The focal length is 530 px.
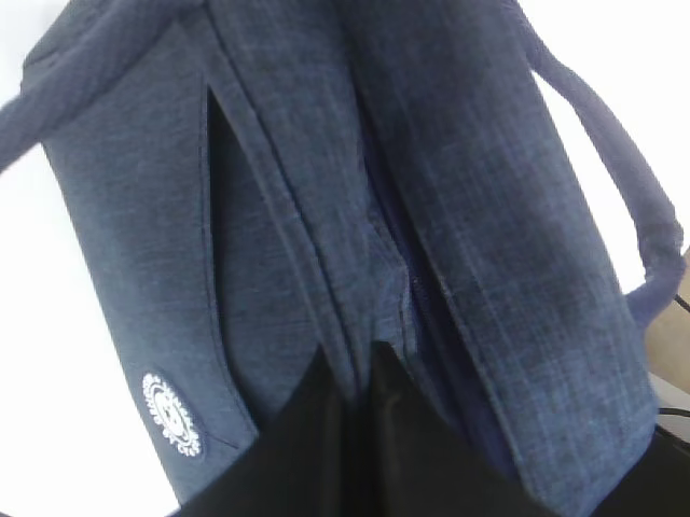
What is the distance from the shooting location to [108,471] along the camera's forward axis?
26.4cm

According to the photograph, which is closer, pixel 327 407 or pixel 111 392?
pixel 327 407

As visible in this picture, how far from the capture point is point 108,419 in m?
0.27

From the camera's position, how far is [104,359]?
26.6 cm

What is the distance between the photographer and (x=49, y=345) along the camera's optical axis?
0.26 m

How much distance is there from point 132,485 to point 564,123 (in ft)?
1.09

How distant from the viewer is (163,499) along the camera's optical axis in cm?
27.0

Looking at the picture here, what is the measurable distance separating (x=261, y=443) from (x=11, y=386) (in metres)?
0.23

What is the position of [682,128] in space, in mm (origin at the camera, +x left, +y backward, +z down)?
(-222, -351, -74)

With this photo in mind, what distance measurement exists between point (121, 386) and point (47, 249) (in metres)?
0.08

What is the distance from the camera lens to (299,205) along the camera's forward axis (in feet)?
0.31

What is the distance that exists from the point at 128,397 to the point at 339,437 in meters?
0.22

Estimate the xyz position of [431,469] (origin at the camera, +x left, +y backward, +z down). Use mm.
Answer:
(-12, -71, 30)

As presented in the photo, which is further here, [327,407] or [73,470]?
[73,470]

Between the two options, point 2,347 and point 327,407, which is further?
point 2,347

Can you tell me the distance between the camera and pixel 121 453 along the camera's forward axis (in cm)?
26.6

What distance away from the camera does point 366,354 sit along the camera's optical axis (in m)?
0.10
